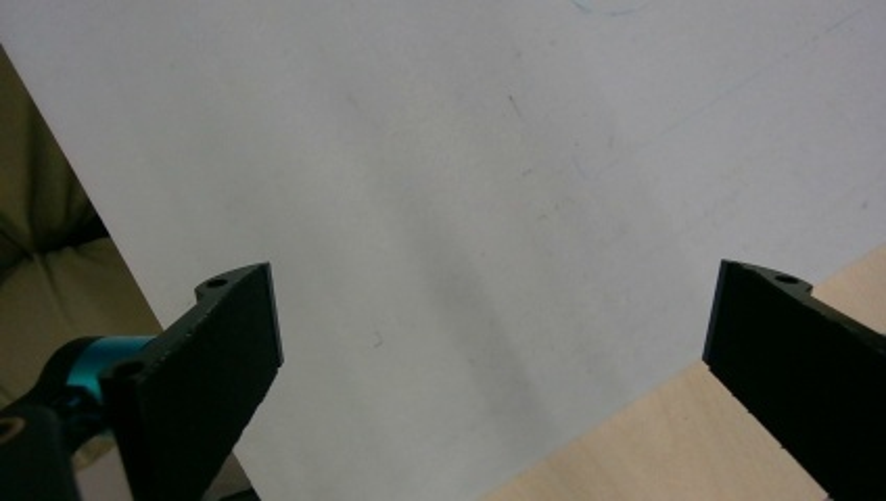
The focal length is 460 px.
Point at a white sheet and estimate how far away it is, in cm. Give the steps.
Position in the image: (439, 209)
Opposite edges: (120, 250), (870, 250)
Span in the image = 870 − 120 = 750 px
Real span ≈ 43.7 cm
Depth = focal length × real span ÷ span in the image = 460 × 43.7 ÷ 750 = 26.8 cm
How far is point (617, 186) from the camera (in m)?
0.266
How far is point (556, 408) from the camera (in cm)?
25.8
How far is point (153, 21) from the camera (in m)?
0.265
